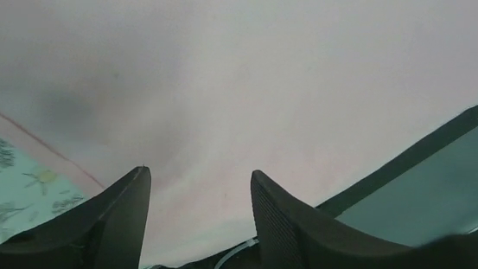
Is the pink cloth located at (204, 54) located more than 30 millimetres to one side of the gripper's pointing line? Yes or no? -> no
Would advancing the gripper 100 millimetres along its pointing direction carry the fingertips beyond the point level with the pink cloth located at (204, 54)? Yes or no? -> yes
